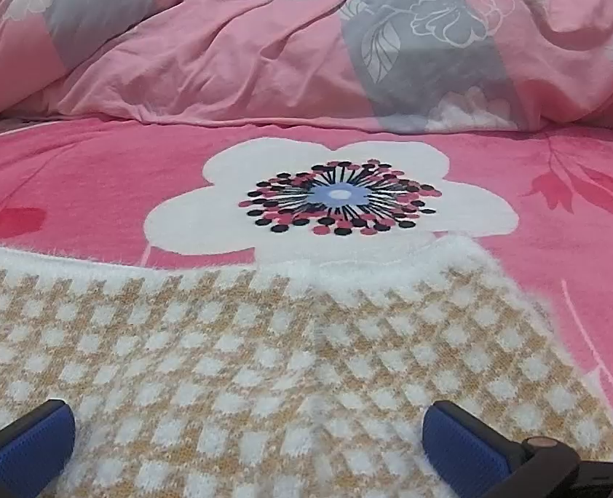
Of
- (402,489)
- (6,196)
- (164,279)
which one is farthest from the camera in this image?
(6,196)

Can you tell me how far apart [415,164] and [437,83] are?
0.11m

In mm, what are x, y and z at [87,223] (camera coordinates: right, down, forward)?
(-149, -19, 352)

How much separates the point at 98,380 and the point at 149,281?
4.6 centimetres

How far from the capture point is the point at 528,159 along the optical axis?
0.45 meters

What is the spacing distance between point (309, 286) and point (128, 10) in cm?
52.6

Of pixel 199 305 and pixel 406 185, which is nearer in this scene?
pixel 199 305

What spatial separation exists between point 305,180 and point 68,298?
10.19 inches

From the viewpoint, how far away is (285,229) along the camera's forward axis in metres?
0.34

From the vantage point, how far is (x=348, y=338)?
0.17m

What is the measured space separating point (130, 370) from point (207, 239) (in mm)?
185

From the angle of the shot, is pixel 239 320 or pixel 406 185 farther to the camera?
pixel 406 185

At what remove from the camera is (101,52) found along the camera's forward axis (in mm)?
573

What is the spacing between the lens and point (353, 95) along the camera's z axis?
0.50 metres

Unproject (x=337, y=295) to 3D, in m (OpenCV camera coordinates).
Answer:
(0.010, 0.015, 0.179)

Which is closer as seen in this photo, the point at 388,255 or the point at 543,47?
the point at 388,255

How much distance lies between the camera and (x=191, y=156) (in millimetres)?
449

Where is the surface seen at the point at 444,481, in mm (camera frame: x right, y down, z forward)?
(33, 52, 114)

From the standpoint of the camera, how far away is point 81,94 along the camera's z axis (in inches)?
22.65

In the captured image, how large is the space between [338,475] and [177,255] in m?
0.21

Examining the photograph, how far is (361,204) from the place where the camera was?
365mm

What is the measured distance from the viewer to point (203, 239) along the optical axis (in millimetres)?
326

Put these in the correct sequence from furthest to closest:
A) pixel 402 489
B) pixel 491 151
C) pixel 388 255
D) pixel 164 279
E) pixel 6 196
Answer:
1. pixel 491 151
2. pixel 6 196
3. pixel 388 255
4. pixel 164 279
5. pixel 402 489
